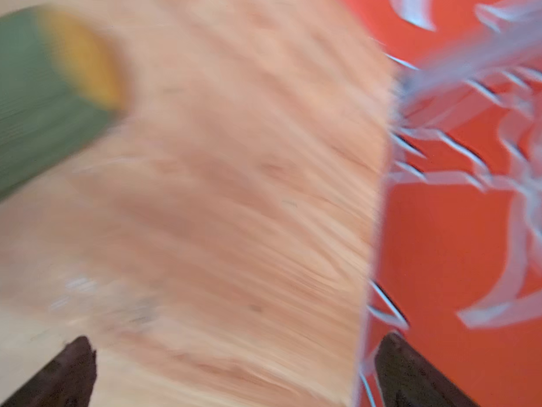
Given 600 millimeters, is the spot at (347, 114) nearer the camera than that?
yes
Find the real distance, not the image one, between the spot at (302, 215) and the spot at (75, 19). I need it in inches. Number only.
9.7
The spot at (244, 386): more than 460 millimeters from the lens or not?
no
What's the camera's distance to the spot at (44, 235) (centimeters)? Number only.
16.5
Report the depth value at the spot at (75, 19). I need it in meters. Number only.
0.188
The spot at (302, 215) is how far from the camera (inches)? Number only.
12.1
